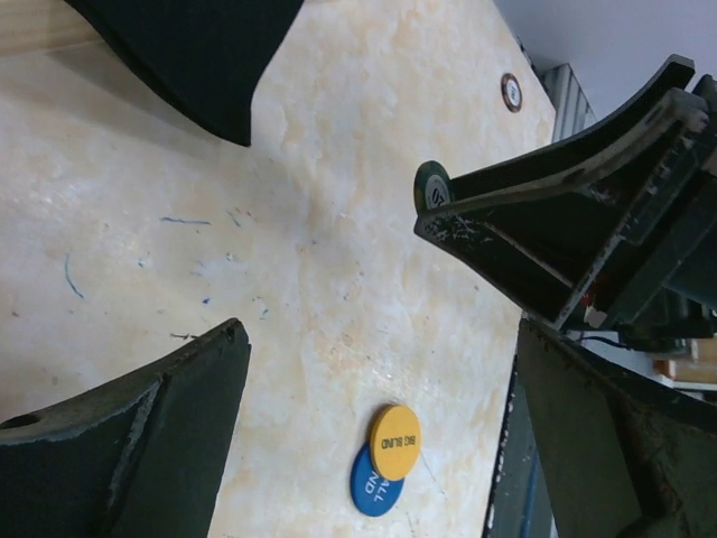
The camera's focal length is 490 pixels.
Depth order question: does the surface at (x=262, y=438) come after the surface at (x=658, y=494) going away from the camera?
yes
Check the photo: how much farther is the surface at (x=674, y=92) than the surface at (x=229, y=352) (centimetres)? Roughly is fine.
2 cm
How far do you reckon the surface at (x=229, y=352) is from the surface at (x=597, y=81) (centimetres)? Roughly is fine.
66 cm
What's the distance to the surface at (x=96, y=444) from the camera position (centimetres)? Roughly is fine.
7 cm
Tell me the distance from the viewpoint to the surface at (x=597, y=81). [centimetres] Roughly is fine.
62 cm
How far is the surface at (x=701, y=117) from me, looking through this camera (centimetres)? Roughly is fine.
14 cm
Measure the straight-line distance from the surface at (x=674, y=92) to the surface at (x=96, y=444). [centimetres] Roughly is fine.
18 cm
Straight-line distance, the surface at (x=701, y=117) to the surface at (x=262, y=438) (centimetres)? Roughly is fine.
24 cm
